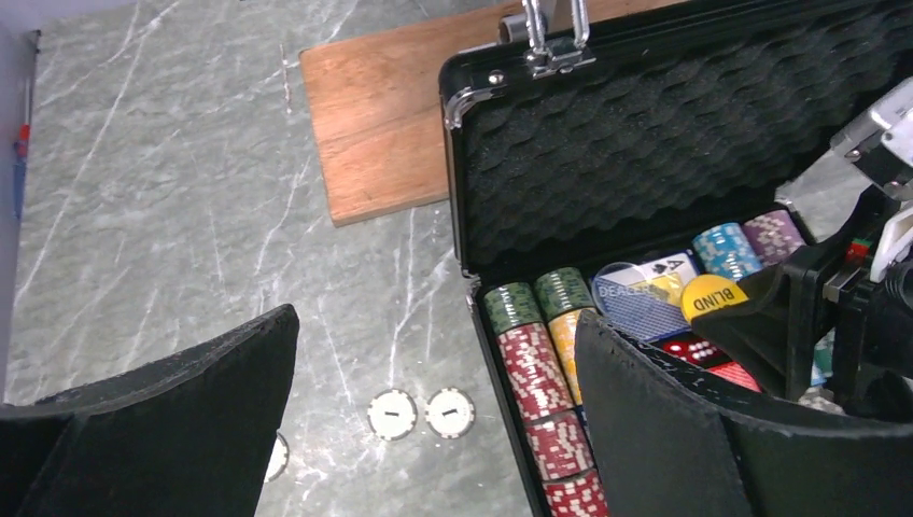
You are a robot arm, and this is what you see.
From the wrist camera, does the wooden board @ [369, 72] show up left or right of the gripper?
left
Which way to the yellow disc @ [712, 293] from the tool tip, left or right?
right
How far ahead along the tool axis is the wooden board from the TCP in inches?
about 15.5 inches
